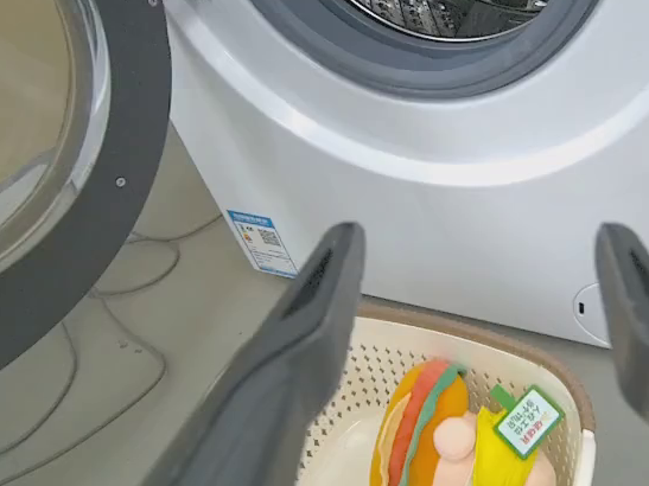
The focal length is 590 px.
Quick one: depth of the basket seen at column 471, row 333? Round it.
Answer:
Approx. 50 cm.
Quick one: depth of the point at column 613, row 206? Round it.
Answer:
Approx. 44 cm.
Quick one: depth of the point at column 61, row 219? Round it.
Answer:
Approx. 52 cm.
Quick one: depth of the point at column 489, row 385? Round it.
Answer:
Approx. 52 cm.
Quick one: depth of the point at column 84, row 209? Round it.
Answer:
Approx. 53 cm.
